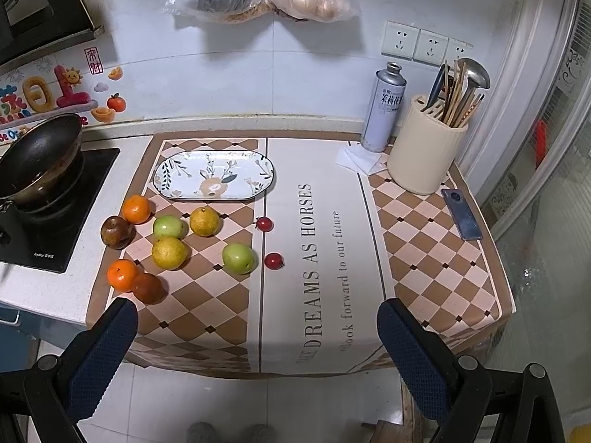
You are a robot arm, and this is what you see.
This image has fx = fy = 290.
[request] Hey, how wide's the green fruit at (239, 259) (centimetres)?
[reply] 6.0 centimetres
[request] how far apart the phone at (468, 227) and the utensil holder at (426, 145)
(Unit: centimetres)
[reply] 22.8 centimetres
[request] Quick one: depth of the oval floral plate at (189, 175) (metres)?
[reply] 0.675 metres
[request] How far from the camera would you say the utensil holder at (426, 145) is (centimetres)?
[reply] 53.2 centimetres
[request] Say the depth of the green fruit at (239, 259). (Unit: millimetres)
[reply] 496 millimetres
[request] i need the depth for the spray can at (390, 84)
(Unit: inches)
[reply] 22.2 inches
